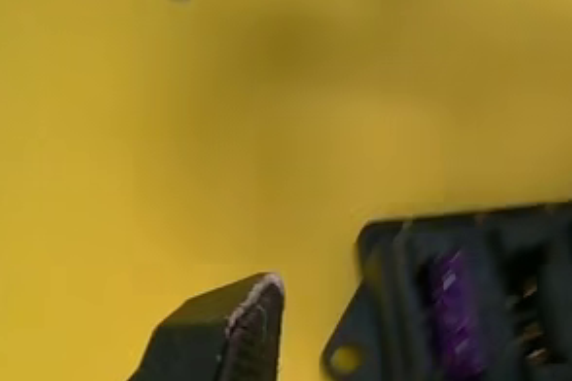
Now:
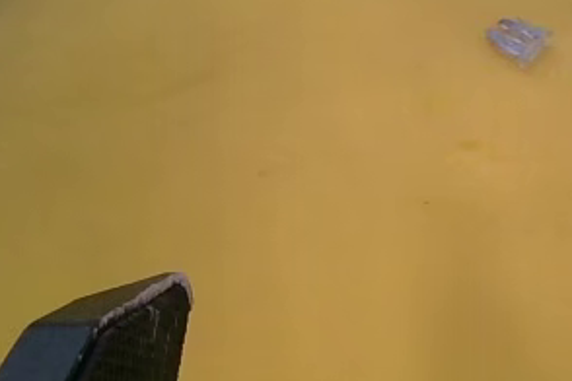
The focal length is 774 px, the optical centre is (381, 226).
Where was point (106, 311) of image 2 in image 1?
on the gripper
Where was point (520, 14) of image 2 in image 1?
out of view
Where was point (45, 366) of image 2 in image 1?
on the gripper
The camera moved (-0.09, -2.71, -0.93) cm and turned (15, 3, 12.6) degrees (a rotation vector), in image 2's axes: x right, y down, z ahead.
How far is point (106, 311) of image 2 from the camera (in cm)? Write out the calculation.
Same point in image 1: it moves with the camera, so can't triangulate
Depth ≈ 7.9 cm
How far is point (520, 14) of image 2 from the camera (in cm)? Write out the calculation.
Same point in image 1: out of view, so can't triangulate
Depth ≈ 29.2 cm
